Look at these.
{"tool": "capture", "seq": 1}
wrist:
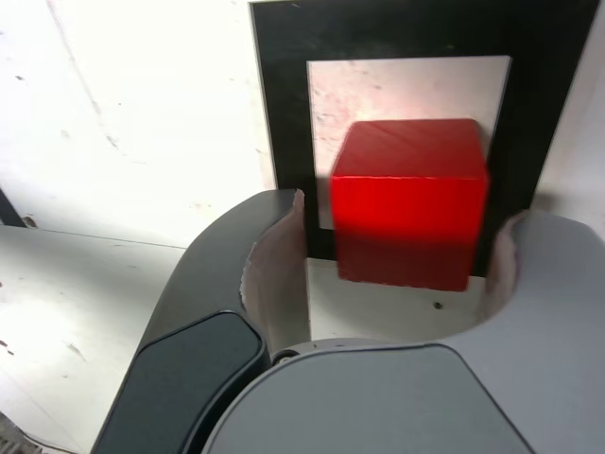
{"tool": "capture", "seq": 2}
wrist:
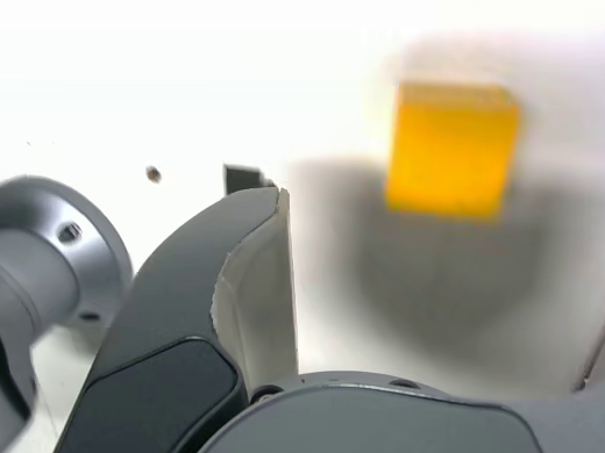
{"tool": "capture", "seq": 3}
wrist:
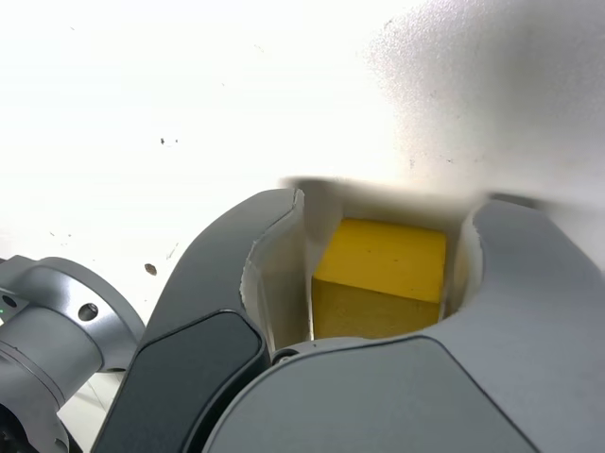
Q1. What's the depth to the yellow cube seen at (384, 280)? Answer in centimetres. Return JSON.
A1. {"answer_cm": 11.4}

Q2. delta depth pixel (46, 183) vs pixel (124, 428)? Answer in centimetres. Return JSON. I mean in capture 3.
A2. {"answer_cm": 15.3}

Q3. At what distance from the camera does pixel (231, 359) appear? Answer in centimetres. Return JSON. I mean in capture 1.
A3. {"answer_cm": 6.5}

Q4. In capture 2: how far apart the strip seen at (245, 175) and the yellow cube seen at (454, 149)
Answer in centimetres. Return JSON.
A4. {"answer_cm": 10.5}

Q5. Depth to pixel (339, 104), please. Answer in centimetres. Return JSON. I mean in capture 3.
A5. {"answer_cm": 12.6}

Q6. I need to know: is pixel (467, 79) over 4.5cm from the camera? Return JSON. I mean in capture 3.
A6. {"answer": true}

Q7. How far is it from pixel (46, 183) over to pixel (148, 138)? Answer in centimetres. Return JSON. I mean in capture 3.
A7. {"answer_cm": 9.1}

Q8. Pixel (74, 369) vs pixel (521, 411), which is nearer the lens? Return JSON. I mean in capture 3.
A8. {"answer": "pixel (521, 411)"}

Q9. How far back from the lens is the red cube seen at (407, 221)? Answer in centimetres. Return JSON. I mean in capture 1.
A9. {"answer_cm": 10.4}

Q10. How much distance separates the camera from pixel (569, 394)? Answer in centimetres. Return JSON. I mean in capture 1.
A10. {"answer_cm": 5.2}

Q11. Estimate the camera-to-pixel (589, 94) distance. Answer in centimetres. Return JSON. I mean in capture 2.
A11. {"answer_cm": 17.5}

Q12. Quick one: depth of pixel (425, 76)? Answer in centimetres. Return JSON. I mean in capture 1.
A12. {"answer_cm": 11.6}

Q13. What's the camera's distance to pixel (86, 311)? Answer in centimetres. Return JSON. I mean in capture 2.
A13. {"answer_cm": 27.2}

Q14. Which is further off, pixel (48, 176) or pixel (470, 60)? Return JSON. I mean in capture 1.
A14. {"answer": "pixel (48, 176)"}

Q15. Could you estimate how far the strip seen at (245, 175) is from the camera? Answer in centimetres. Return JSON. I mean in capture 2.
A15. {"answer_cm": 22.5}

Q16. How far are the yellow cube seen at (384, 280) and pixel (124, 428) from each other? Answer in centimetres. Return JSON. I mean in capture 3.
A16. {"answer_cm": 7.9}

